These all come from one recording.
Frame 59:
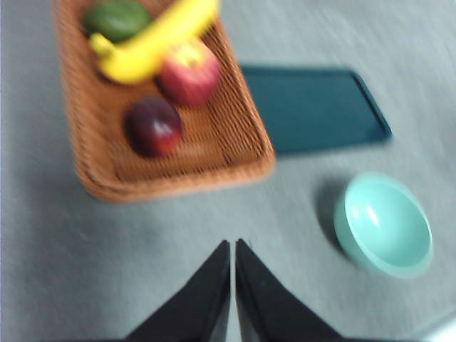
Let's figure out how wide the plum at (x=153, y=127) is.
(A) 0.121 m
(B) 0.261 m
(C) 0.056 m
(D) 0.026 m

C

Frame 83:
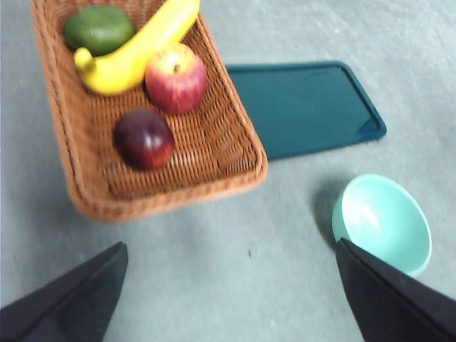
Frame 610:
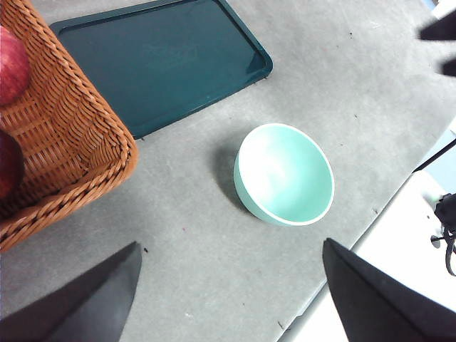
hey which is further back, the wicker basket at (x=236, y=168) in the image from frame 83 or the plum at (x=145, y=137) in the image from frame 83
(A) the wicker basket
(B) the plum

A

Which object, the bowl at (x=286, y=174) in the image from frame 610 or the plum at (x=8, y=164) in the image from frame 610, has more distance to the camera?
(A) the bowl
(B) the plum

A

